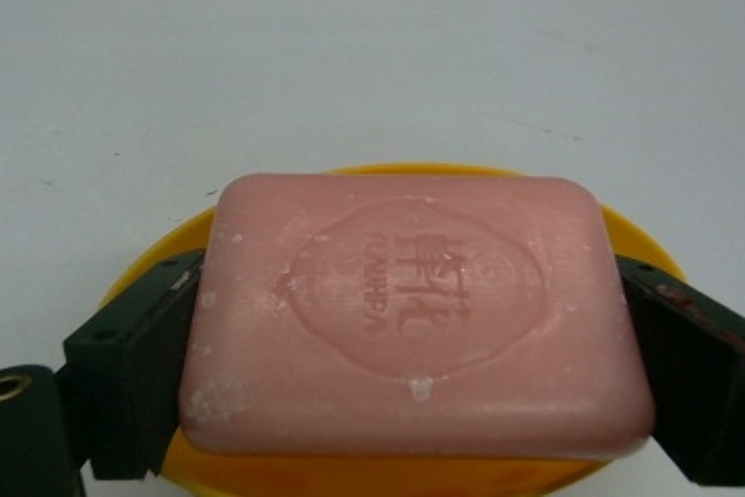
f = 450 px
required jaw opening for the pink soap bar = 4.4 cm
object length the pink soap bar = 6.6 cm
camera-to-pink soap bar distance = 6.5 cm
